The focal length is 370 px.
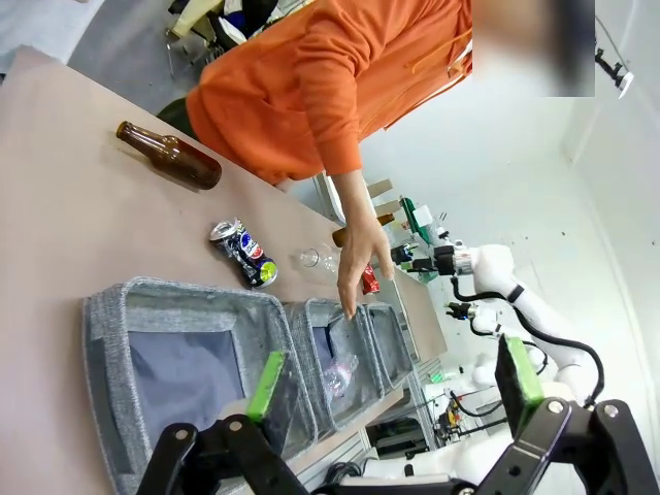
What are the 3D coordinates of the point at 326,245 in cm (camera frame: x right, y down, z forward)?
(-1.1, -2.0, 104.7)

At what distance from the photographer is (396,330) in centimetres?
113.1

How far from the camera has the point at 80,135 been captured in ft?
1.277

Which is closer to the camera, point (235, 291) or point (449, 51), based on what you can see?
point (235, 291)

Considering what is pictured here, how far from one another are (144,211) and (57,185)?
0.458ft

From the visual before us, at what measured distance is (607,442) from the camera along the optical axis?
0.236 ft

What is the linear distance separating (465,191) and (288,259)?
12.246 feet

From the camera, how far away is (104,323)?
0.296 metres

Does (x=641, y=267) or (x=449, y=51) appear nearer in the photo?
(x=449, y=51)

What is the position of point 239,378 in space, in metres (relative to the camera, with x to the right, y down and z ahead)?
(-0.130, 0.181, 0.507)

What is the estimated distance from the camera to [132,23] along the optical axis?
190.8 centimetres

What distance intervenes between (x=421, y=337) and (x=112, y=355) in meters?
2.112

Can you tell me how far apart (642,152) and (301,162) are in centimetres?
321.8

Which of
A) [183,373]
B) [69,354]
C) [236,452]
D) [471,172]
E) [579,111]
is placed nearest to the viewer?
[236,452]

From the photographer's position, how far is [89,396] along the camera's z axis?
0.294 metres

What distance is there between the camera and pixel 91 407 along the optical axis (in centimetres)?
29.0

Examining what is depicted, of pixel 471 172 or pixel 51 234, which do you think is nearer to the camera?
pixel 51 234

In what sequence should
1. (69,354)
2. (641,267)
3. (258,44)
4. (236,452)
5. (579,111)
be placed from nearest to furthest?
(236,452)
(69,354)
(258,44)
(641,267)
(579,111)

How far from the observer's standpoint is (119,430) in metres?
0.270

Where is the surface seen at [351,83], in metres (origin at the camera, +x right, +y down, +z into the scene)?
(0.034, -0.281, 0.574)

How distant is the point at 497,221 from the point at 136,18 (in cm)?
388.8

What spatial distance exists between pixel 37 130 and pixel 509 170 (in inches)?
171.78

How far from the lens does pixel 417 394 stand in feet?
6.504
